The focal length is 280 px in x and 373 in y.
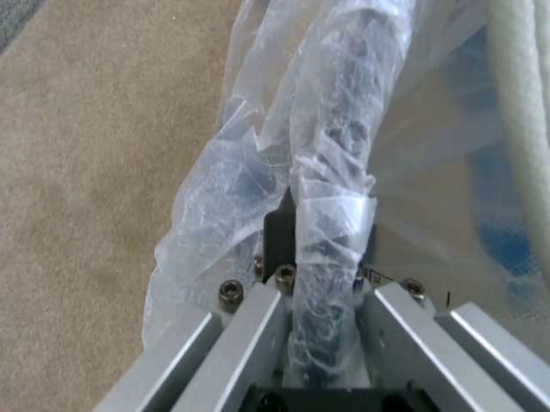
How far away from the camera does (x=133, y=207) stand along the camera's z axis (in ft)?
1.354

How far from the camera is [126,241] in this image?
401 millimetres

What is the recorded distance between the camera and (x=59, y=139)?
0.424m

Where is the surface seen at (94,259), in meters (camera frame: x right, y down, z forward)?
(-0.257, 0.057, 0.392)

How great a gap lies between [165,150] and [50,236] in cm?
18.5

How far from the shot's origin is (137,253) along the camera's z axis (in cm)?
40.0

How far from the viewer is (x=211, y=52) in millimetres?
481

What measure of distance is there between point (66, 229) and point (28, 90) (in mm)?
192

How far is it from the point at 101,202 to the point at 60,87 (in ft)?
0.555

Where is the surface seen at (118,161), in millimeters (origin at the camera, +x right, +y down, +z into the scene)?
(-241, -52, 425)

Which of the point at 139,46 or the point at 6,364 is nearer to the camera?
the point at 6,364

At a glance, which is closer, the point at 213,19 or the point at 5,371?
the point at 5,371

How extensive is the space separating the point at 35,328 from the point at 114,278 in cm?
10.9

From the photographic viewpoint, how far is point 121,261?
0.395 meters

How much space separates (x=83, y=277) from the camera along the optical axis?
385 mm

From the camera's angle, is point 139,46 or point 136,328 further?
point 139,46

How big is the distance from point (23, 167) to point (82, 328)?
210 millimetres

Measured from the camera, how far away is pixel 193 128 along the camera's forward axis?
0.448m

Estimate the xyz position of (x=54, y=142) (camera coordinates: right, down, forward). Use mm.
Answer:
(-341, -74, 422)

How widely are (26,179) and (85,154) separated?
0.088m

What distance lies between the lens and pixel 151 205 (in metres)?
0.416
